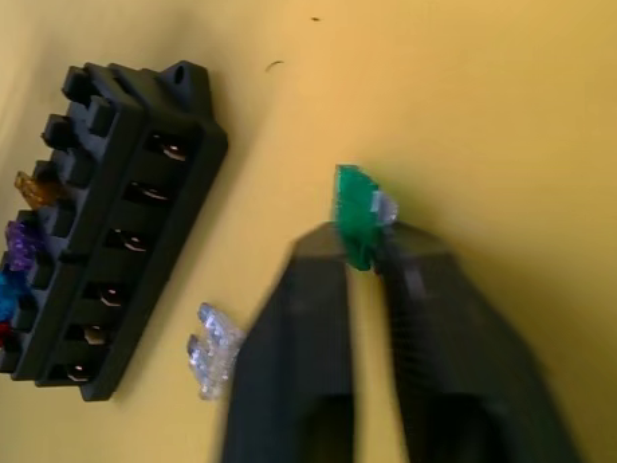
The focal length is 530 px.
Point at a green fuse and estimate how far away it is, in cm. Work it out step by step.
Pixel: (352, 215)
Endpoints: (363, 270), (367, 174)
Span in the image = sqrt((367 - 363)^2 + (270 - 174)^2) = 96 px
Real span: about 1.8 cm
Depth = focal length * real span / span in the image = 530 * 1.8 / 96 = 9.9 cm
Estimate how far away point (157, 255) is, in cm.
14.6
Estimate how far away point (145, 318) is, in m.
0.157
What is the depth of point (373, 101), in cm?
10.3
